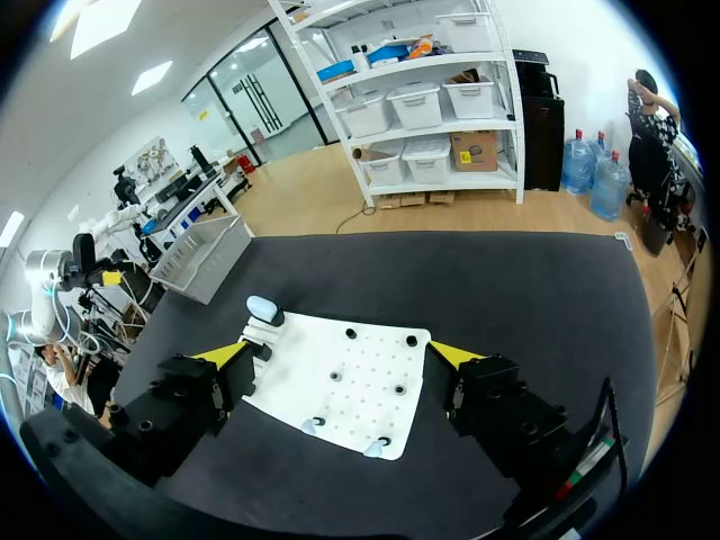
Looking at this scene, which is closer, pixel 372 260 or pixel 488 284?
pixel 488 284

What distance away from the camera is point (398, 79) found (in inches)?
51.78

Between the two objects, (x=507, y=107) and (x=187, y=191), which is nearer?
(x=507, y=107)

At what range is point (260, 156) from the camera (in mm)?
3998

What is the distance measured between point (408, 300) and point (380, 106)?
1303 mm

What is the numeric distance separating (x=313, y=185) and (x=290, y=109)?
5.654 ft

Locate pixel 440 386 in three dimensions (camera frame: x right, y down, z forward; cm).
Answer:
(3.9, 5.2, 8.4)

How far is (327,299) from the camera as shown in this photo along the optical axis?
14.53 inches

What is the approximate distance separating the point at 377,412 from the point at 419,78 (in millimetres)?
1856

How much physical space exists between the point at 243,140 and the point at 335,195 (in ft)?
9.399

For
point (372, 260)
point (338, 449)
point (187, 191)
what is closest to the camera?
point (338, 449)

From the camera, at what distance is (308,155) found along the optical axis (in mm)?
3372

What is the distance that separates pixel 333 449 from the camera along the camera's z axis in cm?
20.9

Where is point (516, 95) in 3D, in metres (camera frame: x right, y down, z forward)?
(0.906, -0.889, 0.770)

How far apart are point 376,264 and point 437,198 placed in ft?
4.543

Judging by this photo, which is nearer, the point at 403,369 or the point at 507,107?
the point at 403,369

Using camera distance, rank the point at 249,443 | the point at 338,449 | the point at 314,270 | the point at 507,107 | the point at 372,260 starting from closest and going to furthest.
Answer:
the point at 338,449
the point at 249,443
the point at 372,260
the point at 314,270
the point at 507,107

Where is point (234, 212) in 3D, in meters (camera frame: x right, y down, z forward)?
(-0.998, -0.453, 1.938)

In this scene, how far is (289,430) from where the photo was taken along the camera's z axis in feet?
0.788

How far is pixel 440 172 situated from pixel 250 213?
225.5cm

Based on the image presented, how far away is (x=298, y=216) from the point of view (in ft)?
7.192

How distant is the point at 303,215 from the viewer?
2.177 meters

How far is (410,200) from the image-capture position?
65.12 inches
